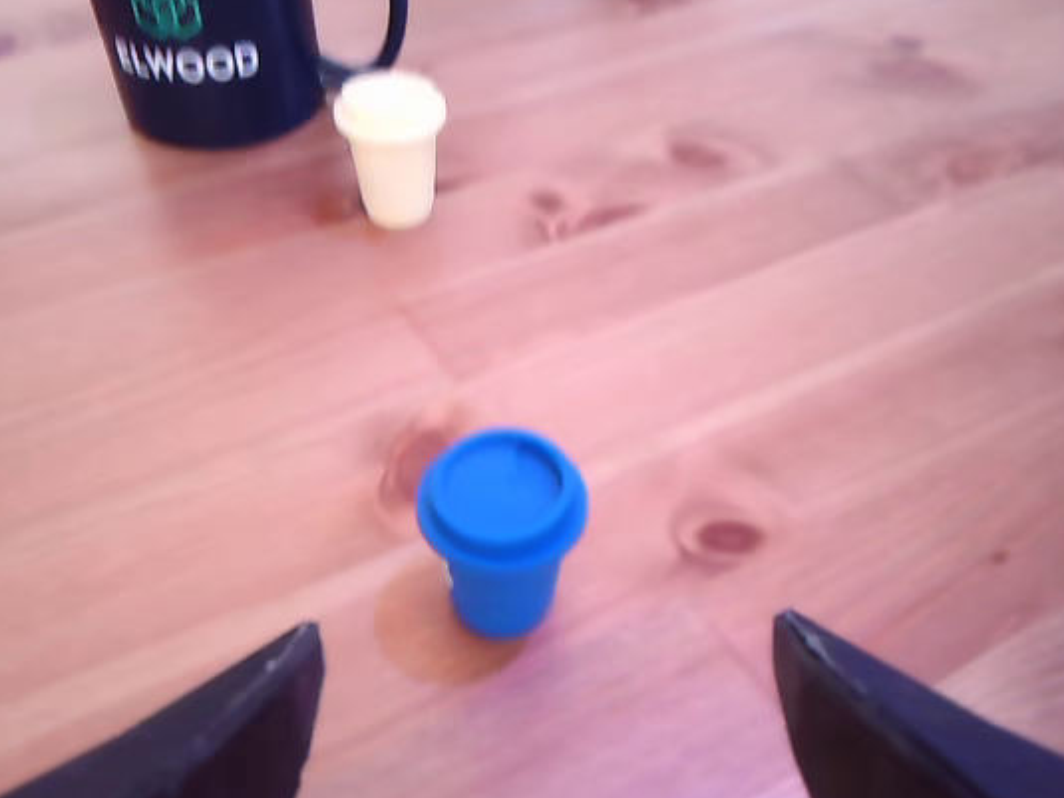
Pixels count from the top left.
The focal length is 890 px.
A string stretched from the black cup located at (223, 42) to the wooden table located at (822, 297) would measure 22.9 cm.
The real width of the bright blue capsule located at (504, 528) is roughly 3.4 cm.
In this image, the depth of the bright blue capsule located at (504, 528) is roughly 18.1 cm.
